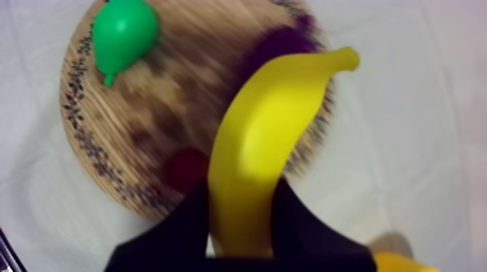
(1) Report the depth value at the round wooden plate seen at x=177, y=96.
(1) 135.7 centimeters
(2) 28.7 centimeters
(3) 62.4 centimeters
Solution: (2) 28.7 centimeters
